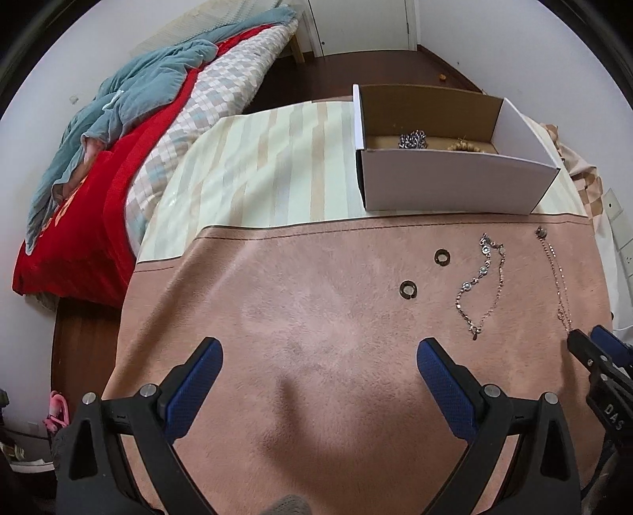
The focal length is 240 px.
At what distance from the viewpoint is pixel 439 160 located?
143 millimetres

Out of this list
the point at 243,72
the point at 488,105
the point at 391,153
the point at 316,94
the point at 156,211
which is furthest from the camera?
the point at 316,94

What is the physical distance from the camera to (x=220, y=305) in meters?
0.199

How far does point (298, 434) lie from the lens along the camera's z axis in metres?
0.146

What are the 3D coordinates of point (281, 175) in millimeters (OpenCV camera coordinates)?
(-38, -97, 236)

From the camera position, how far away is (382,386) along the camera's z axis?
0.494 ft

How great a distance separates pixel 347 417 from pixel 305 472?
0.186 feet

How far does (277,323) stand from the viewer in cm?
18.4

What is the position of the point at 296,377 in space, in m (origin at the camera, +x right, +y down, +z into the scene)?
(-0.016, 0.079, 0.164)

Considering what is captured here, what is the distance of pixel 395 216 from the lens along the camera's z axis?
0.204 m

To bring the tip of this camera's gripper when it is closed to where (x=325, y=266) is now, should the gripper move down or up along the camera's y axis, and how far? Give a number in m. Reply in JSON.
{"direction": "up", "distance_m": 0.037}

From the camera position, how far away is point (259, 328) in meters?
0.185

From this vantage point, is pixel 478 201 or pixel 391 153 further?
pixel 478 201

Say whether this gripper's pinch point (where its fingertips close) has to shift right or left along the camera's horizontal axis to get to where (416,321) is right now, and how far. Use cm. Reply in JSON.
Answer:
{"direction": "right", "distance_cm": 7.2}

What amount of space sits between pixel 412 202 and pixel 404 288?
74mm

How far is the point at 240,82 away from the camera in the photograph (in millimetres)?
465

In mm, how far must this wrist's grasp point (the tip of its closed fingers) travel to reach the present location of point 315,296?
59

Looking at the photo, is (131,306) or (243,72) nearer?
(131,306)

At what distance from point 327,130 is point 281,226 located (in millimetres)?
141

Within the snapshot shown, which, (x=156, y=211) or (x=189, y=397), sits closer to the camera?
(x=189, y=397)

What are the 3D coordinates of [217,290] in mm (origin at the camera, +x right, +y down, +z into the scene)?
(-91, 20, 204)

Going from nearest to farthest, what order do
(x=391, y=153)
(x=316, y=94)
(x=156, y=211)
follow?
(x=391, y=153)
(x=156, y=211)
(x=316, y=94)

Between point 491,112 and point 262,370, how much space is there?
1.161 ft

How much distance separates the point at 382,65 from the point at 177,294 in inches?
76.72

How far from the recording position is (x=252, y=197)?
226 millimetres

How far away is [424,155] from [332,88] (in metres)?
1.439

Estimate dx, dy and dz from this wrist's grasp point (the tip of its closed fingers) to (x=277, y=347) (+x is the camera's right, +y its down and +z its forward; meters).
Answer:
(-0.031, 0.025, 0.046)
